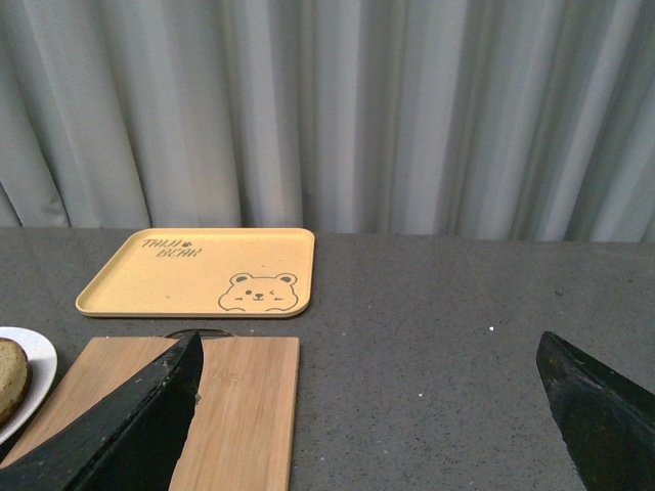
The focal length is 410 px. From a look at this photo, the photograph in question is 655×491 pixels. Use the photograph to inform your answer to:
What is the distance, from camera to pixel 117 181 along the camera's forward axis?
0.673m

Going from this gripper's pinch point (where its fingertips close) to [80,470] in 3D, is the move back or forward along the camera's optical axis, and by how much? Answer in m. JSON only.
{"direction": "back", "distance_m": 0.041}

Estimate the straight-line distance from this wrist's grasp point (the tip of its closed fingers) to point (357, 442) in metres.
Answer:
0.309

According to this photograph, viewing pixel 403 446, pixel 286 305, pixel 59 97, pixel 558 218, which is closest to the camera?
pixel 403 446

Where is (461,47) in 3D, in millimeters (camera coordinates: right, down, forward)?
(188, -287, 571)

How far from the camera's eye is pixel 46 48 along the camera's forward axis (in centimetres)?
55.9

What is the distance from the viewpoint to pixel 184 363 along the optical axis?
0.087 meters

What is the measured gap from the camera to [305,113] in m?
0.662

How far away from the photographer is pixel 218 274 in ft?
1.995

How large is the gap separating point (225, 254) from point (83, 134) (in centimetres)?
28.2

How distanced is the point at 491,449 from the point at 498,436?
0.018 m

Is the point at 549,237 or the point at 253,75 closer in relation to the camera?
the point at 253,75

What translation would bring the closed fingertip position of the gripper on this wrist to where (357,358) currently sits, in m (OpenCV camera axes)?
(0.026, 0.099, 0.358)

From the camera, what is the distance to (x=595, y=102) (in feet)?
1.934

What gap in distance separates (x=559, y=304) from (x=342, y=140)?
15.69 inches

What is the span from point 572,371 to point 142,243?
2.330 feet

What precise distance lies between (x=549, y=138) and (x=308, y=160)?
1.293 ft

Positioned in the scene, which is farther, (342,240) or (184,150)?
(342,240)

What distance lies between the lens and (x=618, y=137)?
63.0cm

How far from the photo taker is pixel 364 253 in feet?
2.193

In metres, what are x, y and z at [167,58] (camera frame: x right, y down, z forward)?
(-0.225, -0.269, 0.566)

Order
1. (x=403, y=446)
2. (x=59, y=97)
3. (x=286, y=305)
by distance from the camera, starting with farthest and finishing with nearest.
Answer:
1. (x=59, y=97)
2. (x=286, y=305)
3. (x=403, y=446)

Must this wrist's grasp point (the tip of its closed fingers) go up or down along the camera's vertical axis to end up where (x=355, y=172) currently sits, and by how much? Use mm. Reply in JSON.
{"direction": "up", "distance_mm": 151}

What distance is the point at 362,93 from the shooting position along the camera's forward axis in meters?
0.616

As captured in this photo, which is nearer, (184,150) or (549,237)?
(184,150)

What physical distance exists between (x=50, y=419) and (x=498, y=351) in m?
0.467

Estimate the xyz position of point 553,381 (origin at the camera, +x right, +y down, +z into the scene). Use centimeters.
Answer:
(5.2, 3.0, 9.3)
